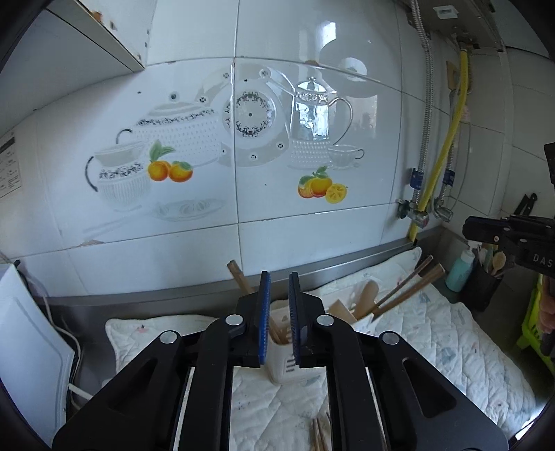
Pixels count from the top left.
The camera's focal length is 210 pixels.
Input: Of the two, the tiled wall at (312, 236) and the surface at (227, 243), which one is farther back?
Output: The tiled wall at (312, 236).
Input: is the surface at (408, 338) behind the white slotted holder at (283, 364) depth-wise
Write 1 for yes and 0 for no.
Output: 1
Input: So how far away from us is the surface at (278, 201) in this picture?
Output: 34 centimeters.
Input: How far from the camera would you say the surface at (251, 102) is?
Output: 26 centimeters.
Input: Could you check if the surface at (180, 85) is closer to the camera than 39 centimeters? Write 1 for yes and 0 for no.
Output: 1
